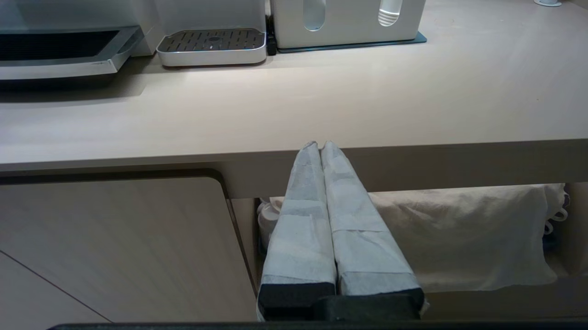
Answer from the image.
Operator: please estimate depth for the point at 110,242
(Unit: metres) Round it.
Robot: about 0.50 metres
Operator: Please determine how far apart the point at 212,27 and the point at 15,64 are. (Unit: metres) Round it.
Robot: about 0.30 metres
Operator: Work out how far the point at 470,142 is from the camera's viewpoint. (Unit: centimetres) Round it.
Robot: about 38 centimetres
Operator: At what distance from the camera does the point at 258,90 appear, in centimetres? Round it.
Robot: about 47 centimetres
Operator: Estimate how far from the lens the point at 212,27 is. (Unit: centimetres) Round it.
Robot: about 57 centimetres
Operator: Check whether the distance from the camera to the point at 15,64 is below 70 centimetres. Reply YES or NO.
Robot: YES
